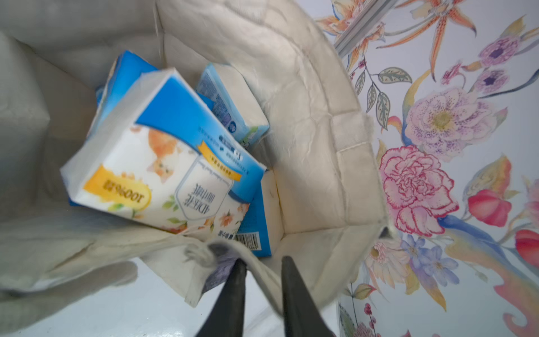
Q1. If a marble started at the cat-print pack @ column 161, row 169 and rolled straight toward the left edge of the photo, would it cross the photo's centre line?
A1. No

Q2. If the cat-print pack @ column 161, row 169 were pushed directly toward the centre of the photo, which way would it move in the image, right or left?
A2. Right

